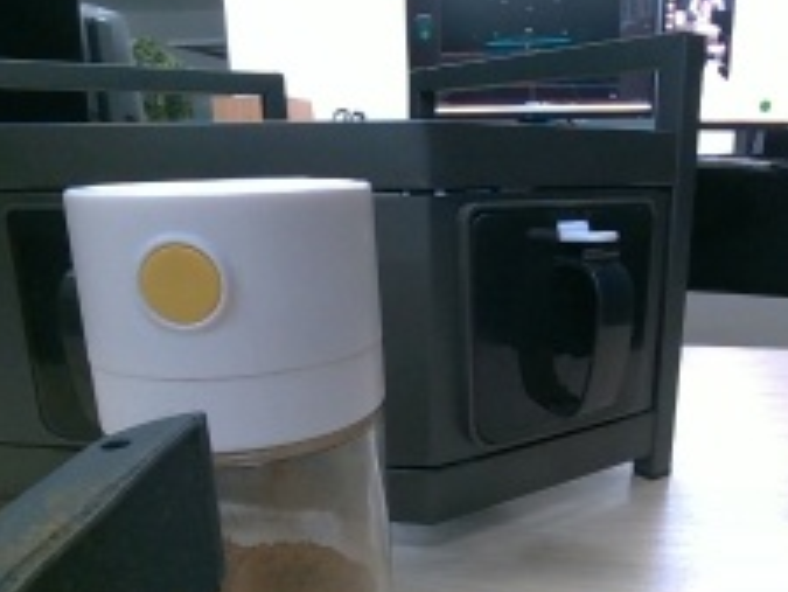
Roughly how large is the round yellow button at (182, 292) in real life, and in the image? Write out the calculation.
Real size: about 1.7 cm
Opposite edges: (182, 243), (182, 324)
Apparent size = 324 - 243 = 81 px
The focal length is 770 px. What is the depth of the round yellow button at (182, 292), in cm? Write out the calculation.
Depth = focal length * real size / apparent size = 770 * 1.7 / 81 = 16.2 cm
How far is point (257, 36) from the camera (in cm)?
384.0
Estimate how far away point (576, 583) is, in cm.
29.2
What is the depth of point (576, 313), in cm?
30.9
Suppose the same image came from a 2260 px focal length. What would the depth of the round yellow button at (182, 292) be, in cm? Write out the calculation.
Depth = focal length * real size / apparent size = 2260 * 1.7 / 81 = 47.4 cm
